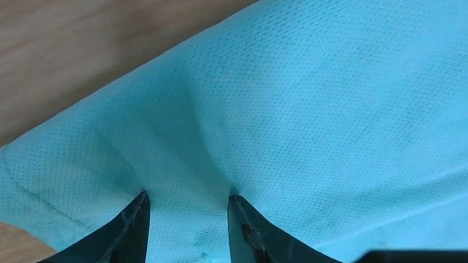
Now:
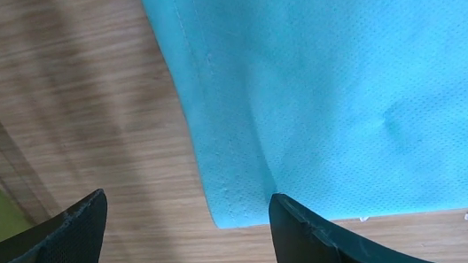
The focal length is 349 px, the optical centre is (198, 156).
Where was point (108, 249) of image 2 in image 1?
out of view
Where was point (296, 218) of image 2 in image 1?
on the gripper
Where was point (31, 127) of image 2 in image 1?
out of view
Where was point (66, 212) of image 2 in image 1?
on the gripper
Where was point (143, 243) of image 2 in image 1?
out of view
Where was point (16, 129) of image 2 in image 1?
out of view
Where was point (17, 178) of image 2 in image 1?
out of view
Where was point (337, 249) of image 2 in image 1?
on the gripper
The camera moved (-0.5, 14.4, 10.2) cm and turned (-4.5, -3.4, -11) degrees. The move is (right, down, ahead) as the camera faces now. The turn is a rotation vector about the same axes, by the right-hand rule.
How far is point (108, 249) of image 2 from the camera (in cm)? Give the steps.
In image 1: out of view, so can't triangulate
Depth by eye ~ 22.8 cm
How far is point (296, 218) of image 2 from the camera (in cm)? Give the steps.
In image 1: it moves with the camera, so can't triangulate
Depth by eye ~ 11.4 cm
